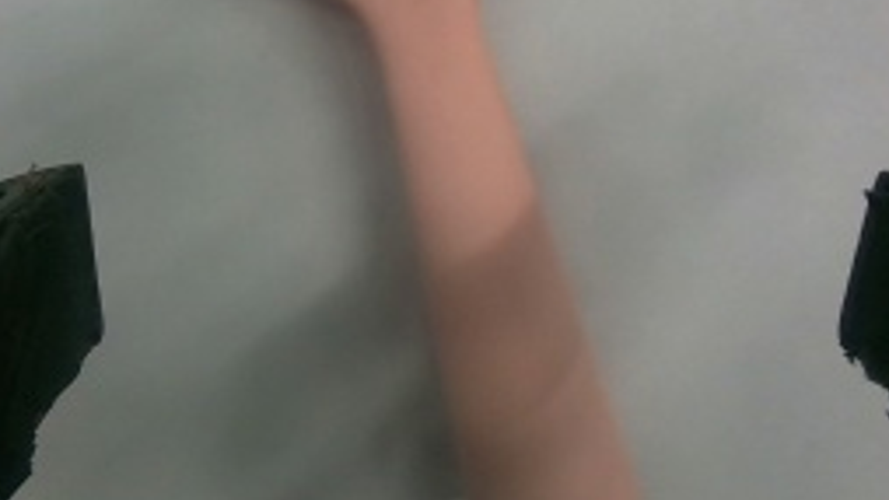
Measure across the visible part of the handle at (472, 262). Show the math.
Real size ≈ 2.5 cm
Opposite edges: (424, 276), (552, 240)
Size in the image = √((552 - 424)² + (276 - 240)²) = 133 px
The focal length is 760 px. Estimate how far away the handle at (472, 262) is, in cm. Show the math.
Depth = focal length · real size / size in the image = 760 · 2.5 / 133 = 14.3 cm
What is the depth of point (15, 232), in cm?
7.5
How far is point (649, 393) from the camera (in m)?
0.16
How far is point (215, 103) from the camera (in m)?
0.16
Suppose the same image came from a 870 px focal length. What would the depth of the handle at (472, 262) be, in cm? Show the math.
Depth = focal length · real size / size in the image = 870 · 2.5 / 133 = 16.4 cm
